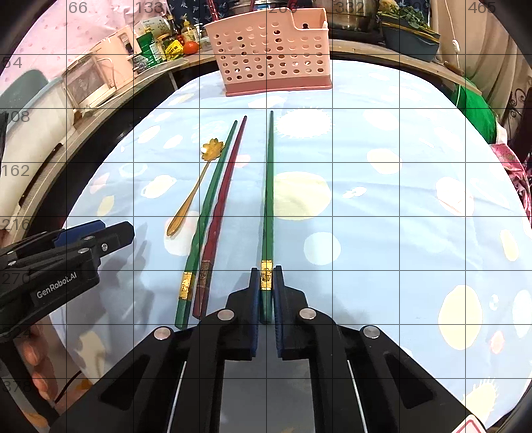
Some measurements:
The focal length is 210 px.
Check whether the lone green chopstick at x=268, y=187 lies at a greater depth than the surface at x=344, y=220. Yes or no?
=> Yes
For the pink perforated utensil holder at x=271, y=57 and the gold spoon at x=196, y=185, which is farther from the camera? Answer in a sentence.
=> Of the pink perforated utensil holder at x=271, y=57 and the gold spoon at x=196, y=185, the one sitting further away is the pink perforated utensil holder.
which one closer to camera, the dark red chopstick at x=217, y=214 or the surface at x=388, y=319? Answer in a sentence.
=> Looking at the dark red chopstick at x=217, y=214 and the surface at x=388, y=319, the camera sits closer to the surface at x=388, y=319.
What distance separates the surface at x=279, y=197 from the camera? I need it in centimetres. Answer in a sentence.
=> The distance between the lens and the surface at x=279, y=197 is 16.2 cm.
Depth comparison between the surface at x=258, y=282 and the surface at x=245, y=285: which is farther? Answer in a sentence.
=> Of the surface at x=258, y=282 and the surface at x=245, y=285, the one with the larger depth is the surface at x=245, y=285.
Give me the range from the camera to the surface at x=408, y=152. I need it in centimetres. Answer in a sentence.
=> Looking through the camera, the surface at x=408, y=152 is about 16.5 cm away.
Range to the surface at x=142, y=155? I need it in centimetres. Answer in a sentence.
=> The camera is separated from the surface at x=142, y=155 by 24.9 cm.
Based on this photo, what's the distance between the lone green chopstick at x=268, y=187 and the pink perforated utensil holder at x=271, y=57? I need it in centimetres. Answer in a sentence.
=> Taking depth into account, the lone green chopstick at x=268, y=187 and the pink perforated utensil holder at x=271, y=57 are 23.6 cm apart.
